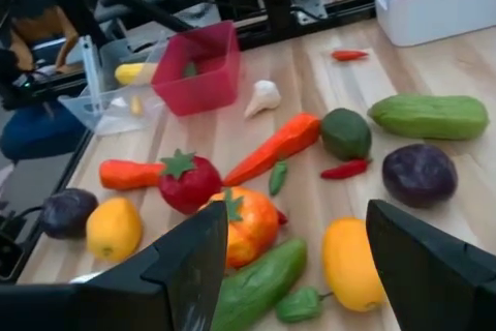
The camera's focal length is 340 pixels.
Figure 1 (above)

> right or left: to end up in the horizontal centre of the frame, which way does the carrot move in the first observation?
right
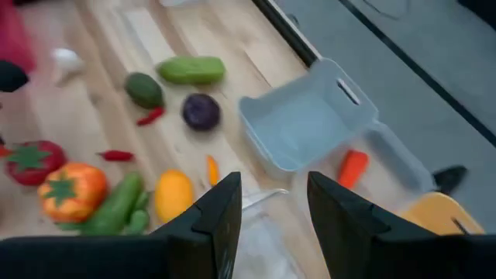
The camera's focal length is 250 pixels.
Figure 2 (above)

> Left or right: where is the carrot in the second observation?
right
